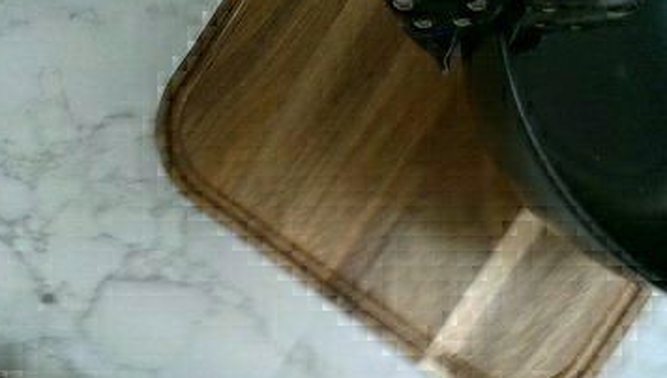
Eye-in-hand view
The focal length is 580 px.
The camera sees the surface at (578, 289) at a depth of 34.1cm.
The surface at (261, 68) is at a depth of 35.5cm.
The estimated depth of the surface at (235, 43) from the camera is 35.6cm.
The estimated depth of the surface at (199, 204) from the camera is 35.3cm.
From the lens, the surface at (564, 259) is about 34.2cm away.
